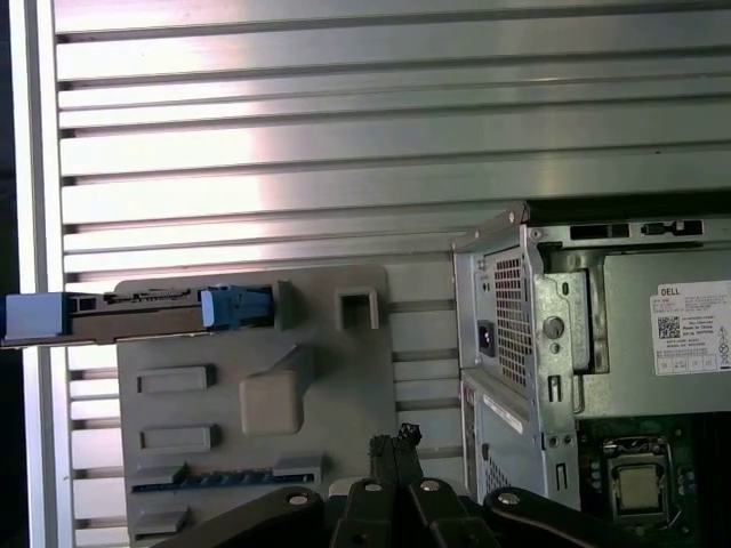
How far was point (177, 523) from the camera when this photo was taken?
0.332 metres

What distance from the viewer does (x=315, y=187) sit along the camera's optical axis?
1.210ft

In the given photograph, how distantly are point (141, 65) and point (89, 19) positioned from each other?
0.058 meters

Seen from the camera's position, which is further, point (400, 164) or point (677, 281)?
point (400, 164)

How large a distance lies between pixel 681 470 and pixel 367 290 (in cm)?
28.1

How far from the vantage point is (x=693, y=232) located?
20.0 centimetres

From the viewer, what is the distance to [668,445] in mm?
344

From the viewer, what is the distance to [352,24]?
1.219ft

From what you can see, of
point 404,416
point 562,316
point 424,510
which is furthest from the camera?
point 404,416

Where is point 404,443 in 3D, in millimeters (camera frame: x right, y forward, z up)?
(14, 155, -57)

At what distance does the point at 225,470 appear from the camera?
1.161 feet

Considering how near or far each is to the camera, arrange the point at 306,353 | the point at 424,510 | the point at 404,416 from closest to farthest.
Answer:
the point at 424,510 → the point at 306,353 → the point at 404,416

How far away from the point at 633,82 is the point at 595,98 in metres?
0.035

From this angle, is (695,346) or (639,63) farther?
(639,63)

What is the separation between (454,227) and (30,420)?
0.377m

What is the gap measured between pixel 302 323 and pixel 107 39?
28.6 centimetres

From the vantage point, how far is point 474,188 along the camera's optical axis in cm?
36.9

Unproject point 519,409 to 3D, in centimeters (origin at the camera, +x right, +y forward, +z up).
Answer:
(7.9, 23.1, -6.7)

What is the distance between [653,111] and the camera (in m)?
0.372

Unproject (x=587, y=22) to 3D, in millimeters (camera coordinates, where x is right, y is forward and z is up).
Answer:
(185, 373, 214)

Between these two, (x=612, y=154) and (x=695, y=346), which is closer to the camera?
(x=695, y=346)

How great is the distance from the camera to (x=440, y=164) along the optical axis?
37.0 centimetres

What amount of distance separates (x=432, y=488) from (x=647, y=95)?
39.7 cm
